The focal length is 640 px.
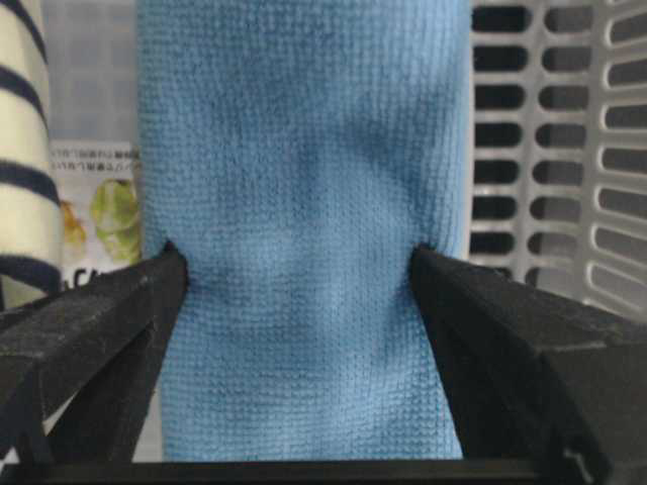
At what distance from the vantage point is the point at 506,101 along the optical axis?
23.1 cm
